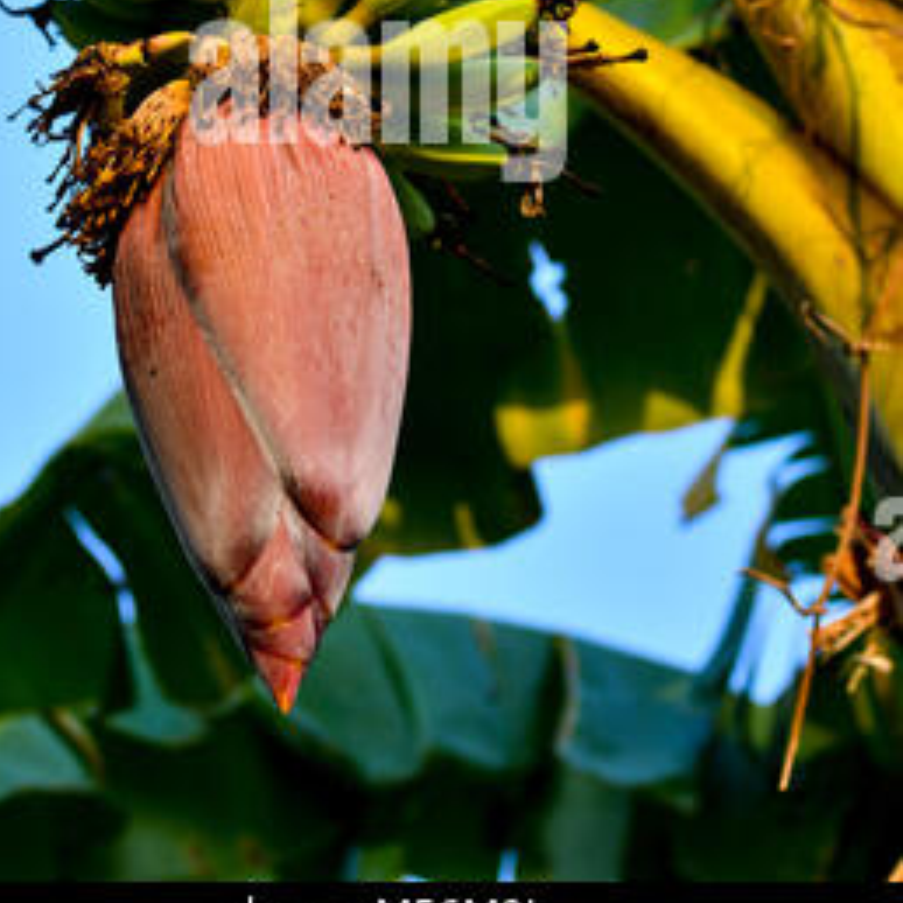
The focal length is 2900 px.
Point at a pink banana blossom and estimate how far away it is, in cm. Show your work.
Location: (271, 372)
Edge pixels: (264, 120), (285, 708)
Size in the image = √((285 − 264)² + (708 − 120)²) = 588 px
Actual size ≈ 23.9 cm
Distance from the camera = focal length × actual size ÷ size in the image = 2900 × 23.9 ÷ 588 = 117.9 cm
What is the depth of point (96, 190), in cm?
123.6
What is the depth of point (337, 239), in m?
1.199
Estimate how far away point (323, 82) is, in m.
1.248
